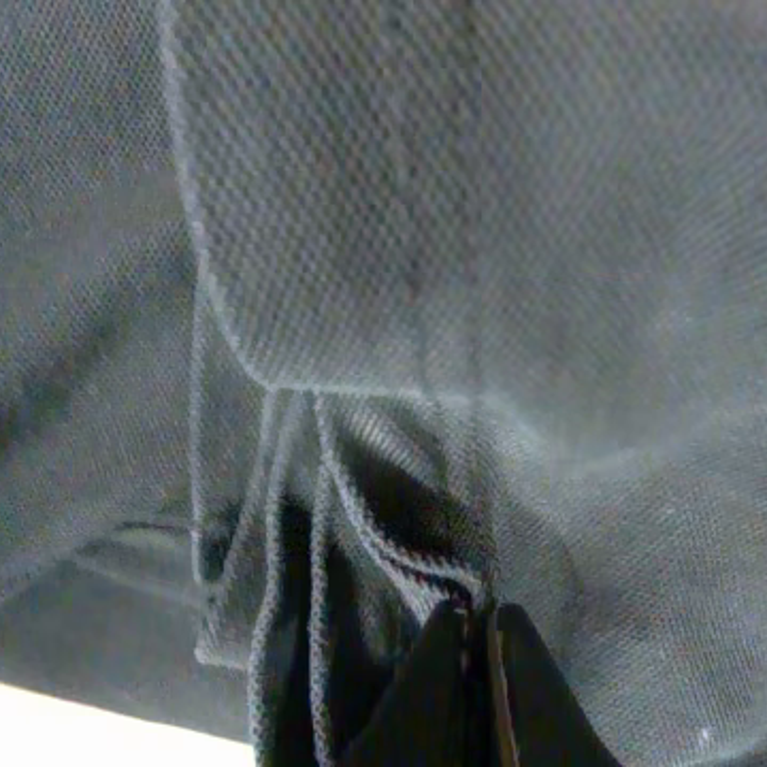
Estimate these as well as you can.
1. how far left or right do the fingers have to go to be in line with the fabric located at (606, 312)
0.7 inches right, more or less.
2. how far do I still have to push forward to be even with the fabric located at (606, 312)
Roughly 0.5 inches.
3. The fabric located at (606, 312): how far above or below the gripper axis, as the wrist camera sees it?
Moving 1.7 inches up aligns it.
